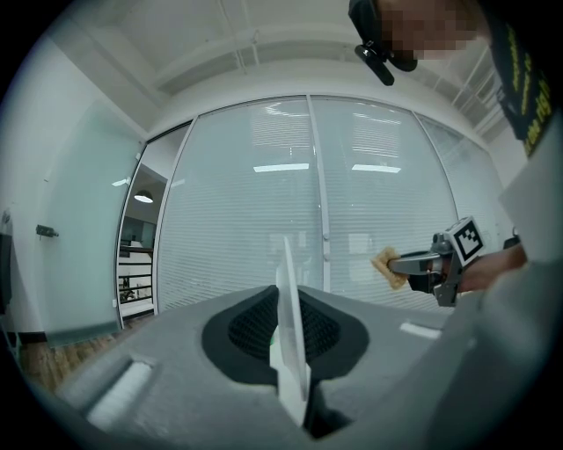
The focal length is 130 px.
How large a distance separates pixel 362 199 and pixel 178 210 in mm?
1166

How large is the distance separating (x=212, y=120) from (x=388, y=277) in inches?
59.94

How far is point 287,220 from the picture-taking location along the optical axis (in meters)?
0.683

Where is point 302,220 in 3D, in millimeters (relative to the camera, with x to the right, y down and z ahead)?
(110, -9, 674)

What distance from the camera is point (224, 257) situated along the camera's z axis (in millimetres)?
678

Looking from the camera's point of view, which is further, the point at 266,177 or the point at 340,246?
the point at 266,177

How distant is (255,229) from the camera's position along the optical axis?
0.691 metres

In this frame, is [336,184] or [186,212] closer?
[336,184]

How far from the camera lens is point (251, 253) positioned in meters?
0.667

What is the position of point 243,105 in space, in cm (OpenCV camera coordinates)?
(-34.0, -105.9, 95.3)

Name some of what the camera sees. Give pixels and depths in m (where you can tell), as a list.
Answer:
- plate (291, 324)
- scrubber (383, 267): 0.217 m

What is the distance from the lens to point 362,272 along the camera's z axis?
1.894ft

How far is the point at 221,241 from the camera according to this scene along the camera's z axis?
69.9cm

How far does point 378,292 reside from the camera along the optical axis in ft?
1.769

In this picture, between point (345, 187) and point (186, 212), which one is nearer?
point (345, 187)

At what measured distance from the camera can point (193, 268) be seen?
0.683 meters

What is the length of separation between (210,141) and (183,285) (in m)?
1.063

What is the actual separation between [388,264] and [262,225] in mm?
572
